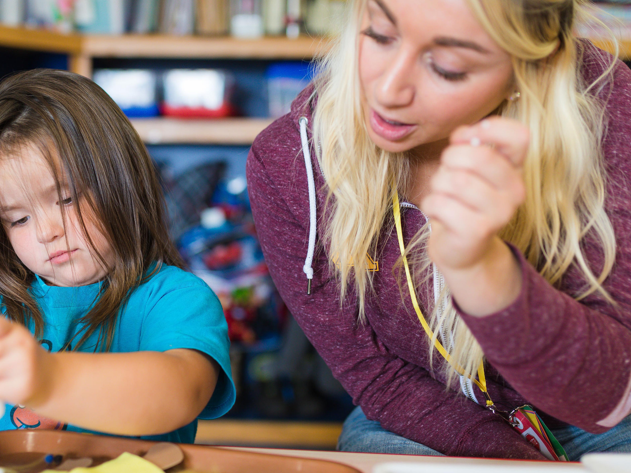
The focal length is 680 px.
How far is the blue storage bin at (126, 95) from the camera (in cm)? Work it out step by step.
Edge pixels: (92, 79), (155, 79)
True span ≈ 22.8 cm
Span in the image = 155 - 92 = 63 px
Depth = focal length * true span / span in the image = 680 * 22.8 / 63 = 246.1 cm
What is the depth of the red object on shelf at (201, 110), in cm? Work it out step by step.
Edge pixels: (161, 110), (234, 110)
True span ≈ 26.8 cm
Span in the image = 234 - 161 = 73 px
Depth = focal length * true span / span in the image = 680 * 26.8 / 73 = 249.6 cm
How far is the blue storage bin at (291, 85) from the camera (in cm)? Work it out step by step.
Edge pixels: (277, 62), (277, 117)
True span ≈ 20.1 cm
Span in the image = 117 - 62 = 55 px
Depth = focal length * true span / span in the image = 680 * 20.1 / 55 = 248.5 cm
